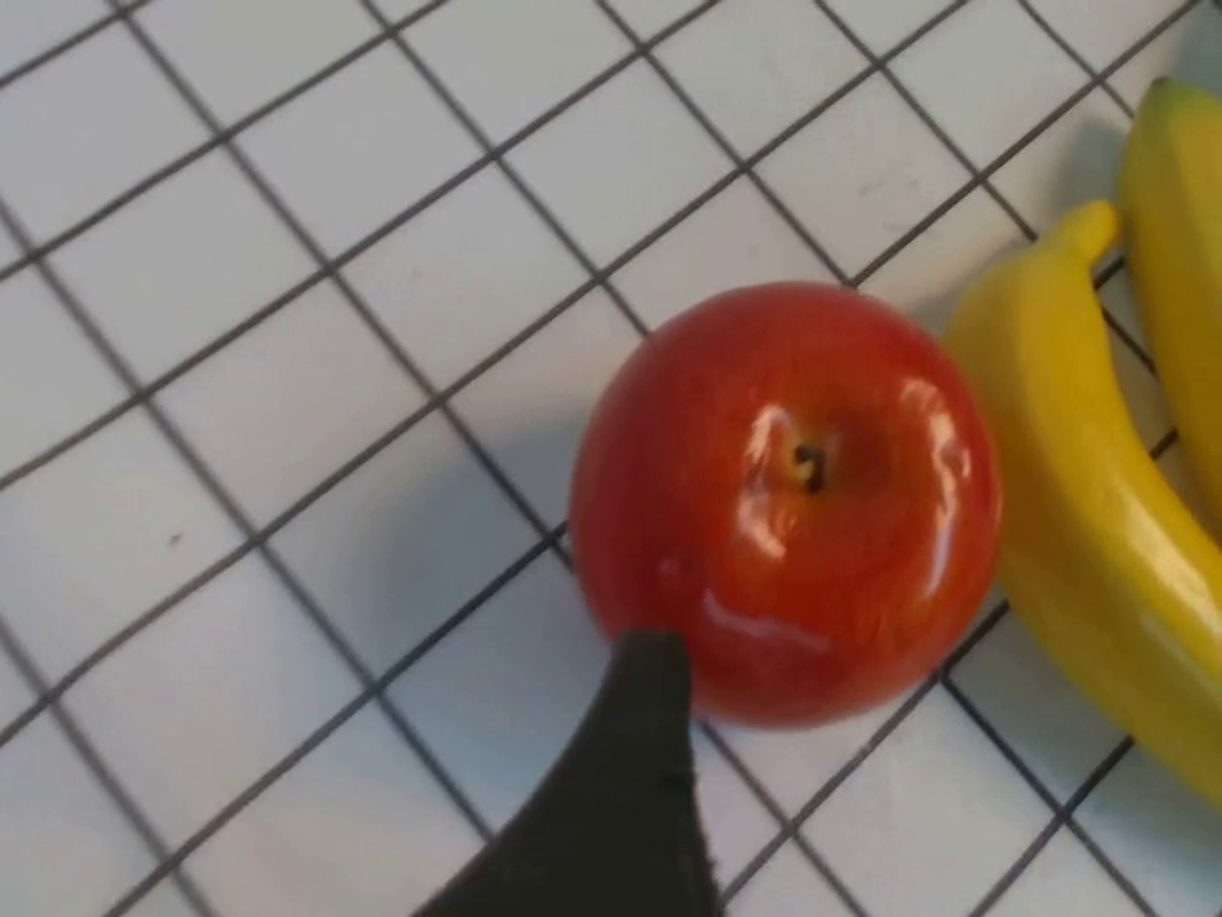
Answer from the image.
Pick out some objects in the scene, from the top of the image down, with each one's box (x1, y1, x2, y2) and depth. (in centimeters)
1. yellow banana: [1119, 80, 1222, 535]; 25.6 cm
2. yellow banana: [945, 201, 1222, 810]; 21.6 cm
3. red apple: [569, 283, 1001, 726]; 17.8 cm

